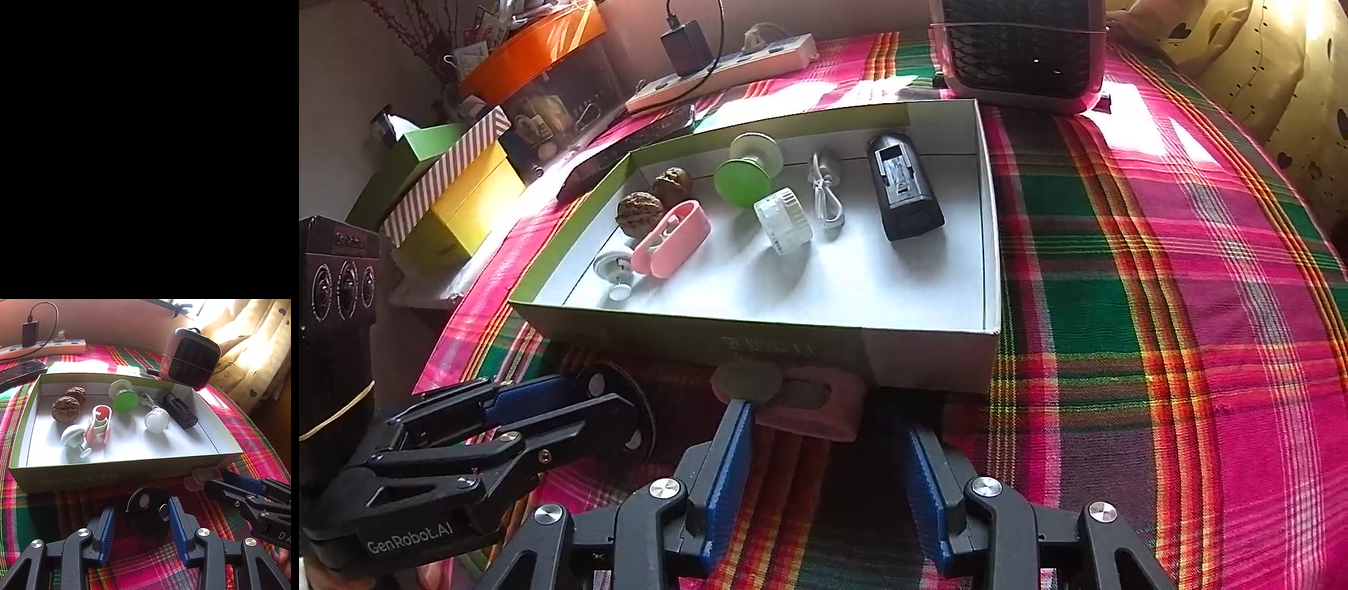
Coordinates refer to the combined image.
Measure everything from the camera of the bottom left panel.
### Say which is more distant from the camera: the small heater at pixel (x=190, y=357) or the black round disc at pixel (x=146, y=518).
The small heater is further.

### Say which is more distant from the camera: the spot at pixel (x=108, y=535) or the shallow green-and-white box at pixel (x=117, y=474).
The shallow green-and-white box at pixel (x=117, y=474) is further.

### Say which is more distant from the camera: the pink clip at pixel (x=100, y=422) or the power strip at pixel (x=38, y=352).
The power strip is further.

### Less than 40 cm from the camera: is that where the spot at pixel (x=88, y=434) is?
Yes

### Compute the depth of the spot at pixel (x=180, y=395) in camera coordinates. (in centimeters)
The spot at pixel (x=180, y=395) sits about 27.0 cm away.

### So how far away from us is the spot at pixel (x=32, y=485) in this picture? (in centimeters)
Depth: 9.3 cm.

